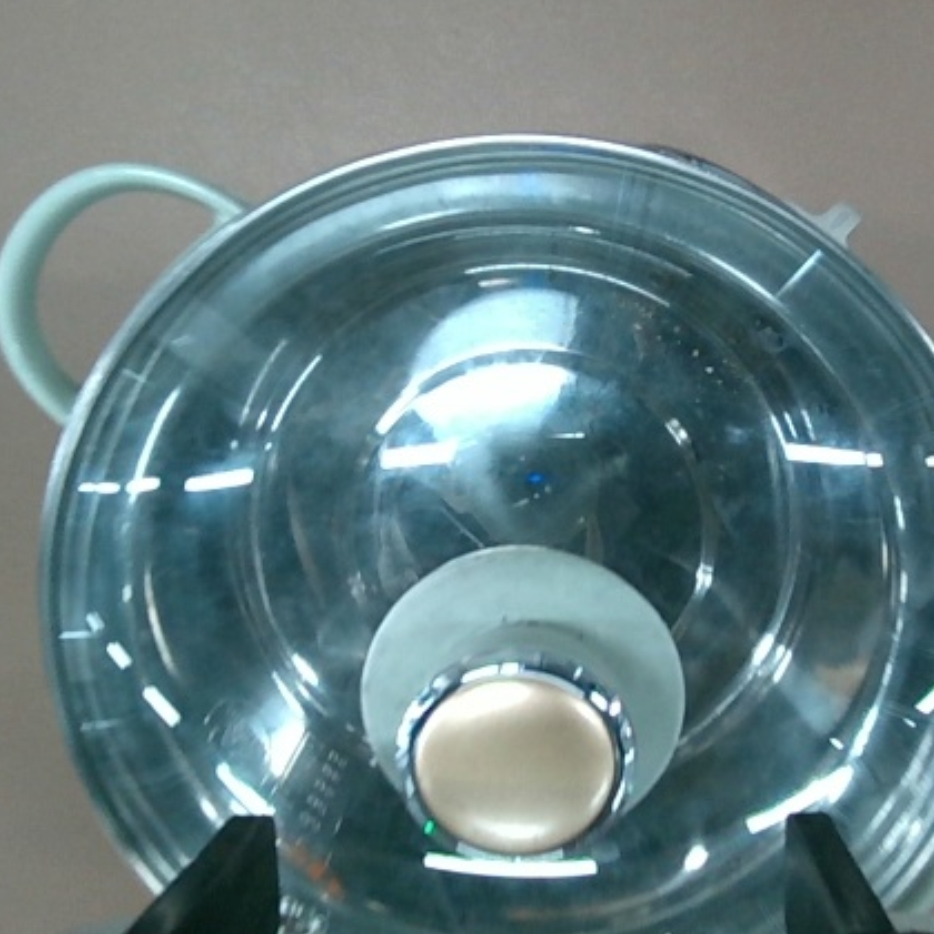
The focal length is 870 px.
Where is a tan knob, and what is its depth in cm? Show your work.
Position in the image: (517, 761)
Opposite edges: (445, 695), (582, 832)
Size in the image = √((582 - 445)² + (832 - 695)²) = 194 px
Physical size ≈ 3.8 cm
Depth = focal length · physical size / size in the image = 870 · 3.8 / 194 = 17.0 cm
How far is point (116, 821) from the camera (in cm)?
22.7
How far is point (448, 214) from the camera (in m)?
0.203
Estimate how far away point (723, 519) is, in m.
0.302
